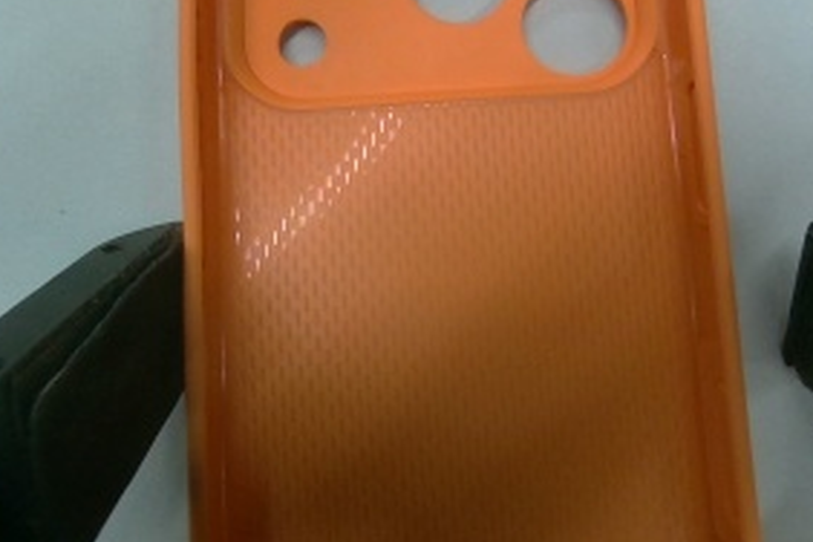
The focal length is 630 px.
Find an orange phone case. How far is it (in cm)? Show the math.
Pixel: (451, 223)
Endpoints: (185, 207), (722, 207)
Size in pixels = 722 - 185 = 537 px
Real size: about 7.4 cm
Distance from the camera = focal length * real size / size in pixels = 630 * 7.4 / 537 = 8.7 cm
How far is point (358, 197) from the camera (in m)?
0.088
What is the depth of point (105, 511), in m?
0.067
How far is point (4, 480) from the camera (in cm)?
5.6
